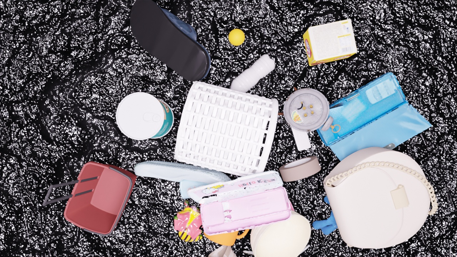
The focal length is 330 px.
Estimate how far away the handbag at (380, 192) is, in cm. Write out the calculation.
Edge pixels: (335, 220), (432, 186)
True size: about 23.1 cm
Size in pixels = sqrt((432 - 335)^2 + (220 - 186)^2) = 103 px
Distance from the camera = focal length * true size / size in pixels = 330 * 23.1 / 103 = 74.0 cm
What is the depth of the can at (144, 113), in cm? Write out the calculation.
Edge pixels: (115, 116), (173, 116)
True size: about 13.3 cm
Size in pixels = 173 - 115 = 58 px
Distance from the camera = focal length * true size / size in pixels = 330 * 13.3 / 58 = 75.7 cm
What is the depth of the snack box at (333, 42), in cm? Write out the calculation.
Edge pixels: (305, 47), (354, 36)
True size: about 12.4 cm
Size in pixels = sqrt((354 - 305)^2 + (47 - 36)^2) = 50 px
Distance from the camera = focal length * true size / size in pixels = 330 * 12.4 / 50 = 81.8 cm
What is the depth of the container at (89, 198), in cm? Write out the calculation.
Edge pixels: (49, 186), (120, 217)
True size: about 17.0 cm
Size in pixels = sqrt((120 - 49)^2 + (217 - 186)^2) = 77 px
Distance from the camera = focal length * true size / size in pixels = 330 * 17.0 / 77 = 72.9 cm
